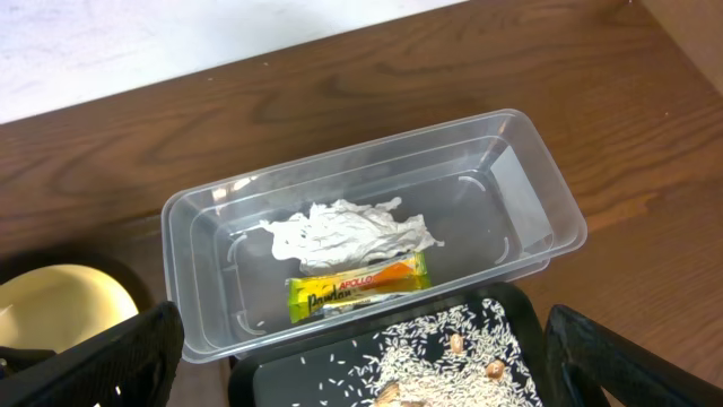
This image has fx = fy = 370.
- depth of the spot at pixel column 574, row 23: 51.4 cm
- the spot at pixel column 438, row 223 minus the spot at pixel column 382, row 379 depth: 5.3 cm
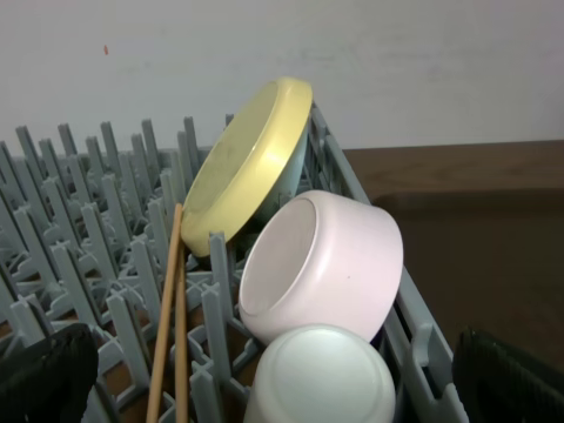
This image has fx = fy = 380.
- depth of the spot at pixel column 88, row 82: 54.7 cm
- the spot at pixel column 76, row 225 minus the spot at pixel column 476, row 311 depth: 6.3 cm
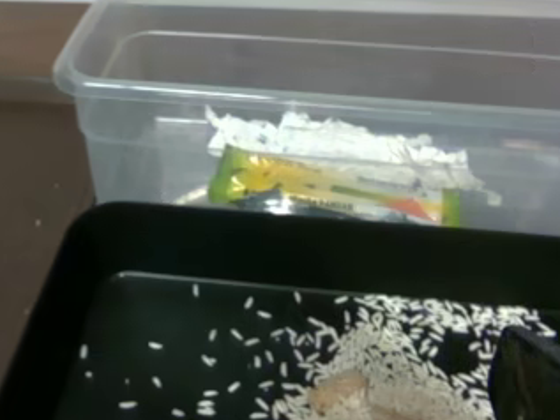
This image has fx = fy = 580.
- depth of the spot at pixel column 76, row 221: 26.2 cm
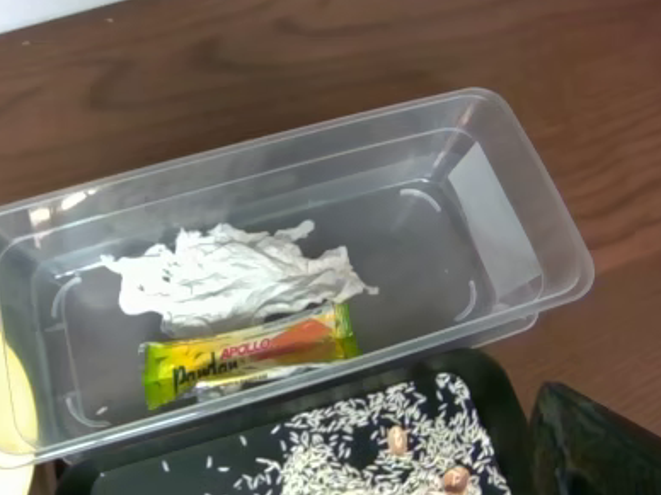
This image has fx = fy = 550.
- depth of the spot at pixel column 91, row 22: 44.3 cm
